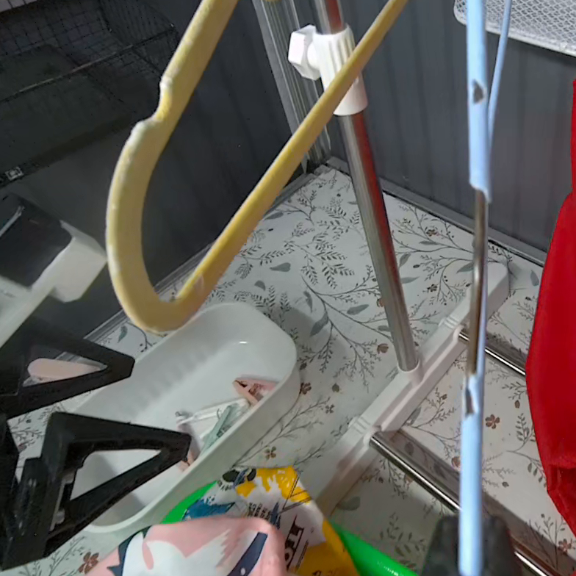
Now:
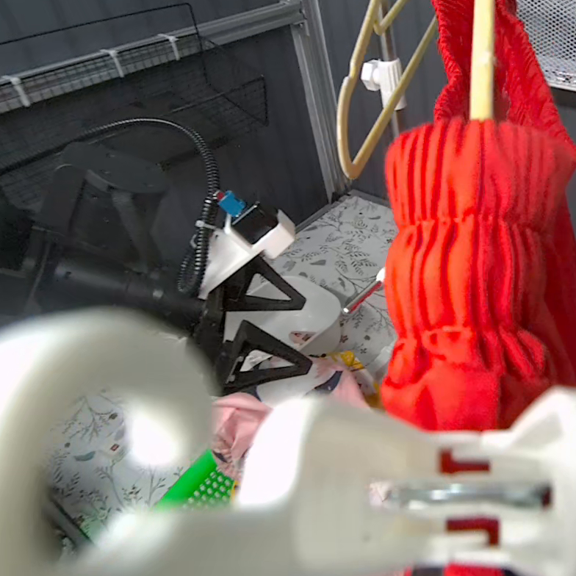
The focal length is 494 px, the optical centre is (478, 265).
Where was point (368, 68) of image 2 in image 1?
[299, 42]
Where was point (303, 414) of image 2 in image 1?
moved
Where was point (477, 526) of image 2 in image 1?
moved
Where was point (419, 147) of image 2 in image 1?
moved
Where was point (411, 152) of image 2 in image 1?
moved
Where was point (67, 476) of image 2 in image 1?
out of view
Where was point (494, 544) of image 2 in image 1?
moved
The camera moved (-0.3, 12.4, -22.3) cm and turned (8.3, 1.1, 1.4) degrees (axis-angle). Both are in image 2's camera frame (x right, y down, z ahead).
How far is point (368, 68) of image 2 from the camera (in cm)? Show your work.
In image 1: (299, 42)
Lens distortion: small, but non-square pixels can throw off triangulation
Depth ≈ 56.6 cm
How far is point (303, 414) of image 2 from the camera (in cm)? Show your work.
In image 1: it moved, so can't triangulate
Depth ≈ 7.3 cm
